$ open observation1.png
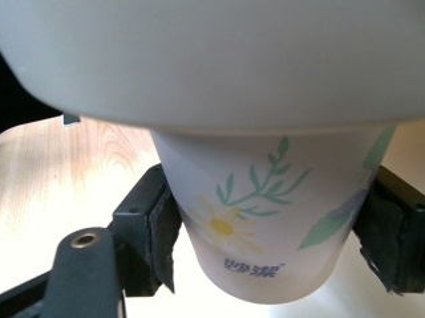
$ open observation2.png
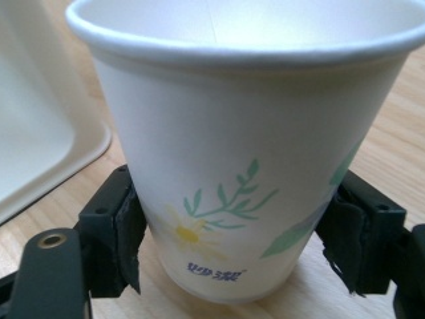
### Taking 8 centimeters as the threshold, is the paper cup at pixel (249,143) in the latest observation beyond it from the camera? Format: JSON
{"value": false}

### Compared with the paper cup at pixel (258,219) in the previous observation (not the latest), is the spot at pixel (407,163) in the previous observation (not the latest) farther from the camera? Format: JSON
{"value": true}

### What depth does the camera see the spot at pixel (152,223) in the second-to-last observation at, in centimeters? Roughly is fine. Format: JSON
{"value_cm": 7}

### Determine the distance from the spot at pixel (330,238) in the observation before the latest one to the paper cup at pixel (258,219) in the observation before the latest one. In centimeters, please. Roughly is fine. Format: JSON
{"value_cm": 2}

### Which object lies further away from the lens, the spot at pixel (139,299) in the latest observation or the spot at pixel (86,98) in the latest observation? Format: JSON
{"value": "spot at pixel (86,98) in the latest observation"}

